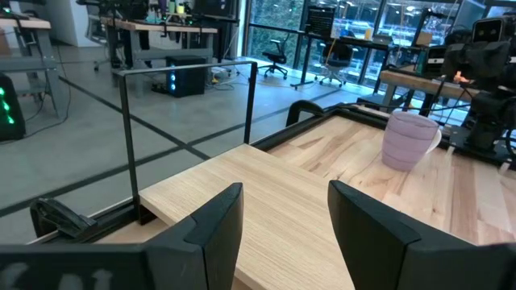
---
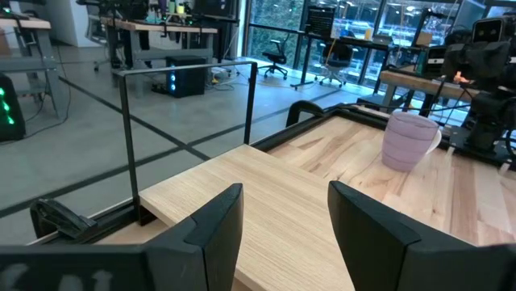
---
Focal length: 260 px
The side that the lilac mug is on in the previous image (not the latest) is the right.
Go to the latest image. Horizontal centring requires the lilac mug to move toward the left.
